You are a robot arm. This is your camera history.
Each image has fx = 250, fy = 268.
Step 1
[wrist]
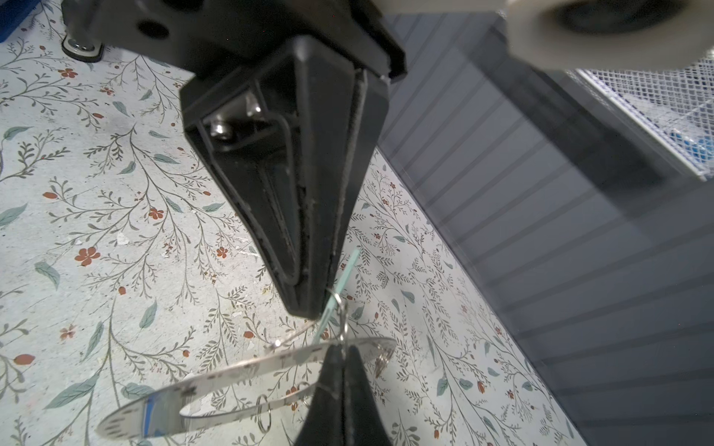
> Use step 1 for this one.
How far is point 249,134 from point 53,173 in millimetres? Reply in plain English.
Straight-line distance, point 249,134 to point 53,173: 342 mm.
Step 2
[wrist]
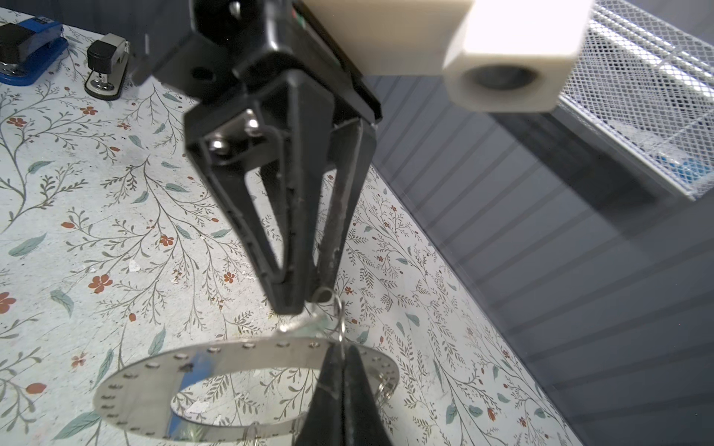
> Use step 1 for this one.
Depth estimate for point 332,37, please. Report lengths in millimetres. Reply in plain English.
Point 332,37 sits 66 mm from the camera.
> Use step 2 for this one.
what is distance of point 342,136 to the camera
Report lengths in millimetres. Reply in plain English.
The depth of point 342,136 is 120 mm.
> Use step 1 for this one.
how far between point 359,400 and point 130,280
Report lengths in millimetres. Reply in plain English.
The real-world distance between point 359,400 and point 130,280 is approximately 294 mm.
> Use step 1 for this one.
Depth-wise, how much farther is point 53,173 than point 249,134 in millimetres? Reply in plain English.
The offset in depth of point 53,173 relative to point 249,134 is 186 mm.
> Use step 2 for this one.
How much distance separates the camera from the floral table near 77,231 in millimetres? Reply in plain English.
Along the camera's viewing axis, the floral table near 77,231 is 276 mm out.
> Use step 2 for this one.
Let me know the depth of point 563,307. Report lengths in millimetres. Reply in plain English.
Point 563,307 appears at a camera distance of 485 mm.
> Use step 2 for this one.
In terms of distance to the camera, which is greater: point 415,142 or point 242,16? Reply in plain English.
Ranking point 415,142 and point 242,16 by depth, the farther comes out as point 415,142.
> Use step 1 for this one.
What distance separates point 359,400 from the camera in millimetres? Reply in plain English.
The scene depth at point 359,400 is 67 mm.
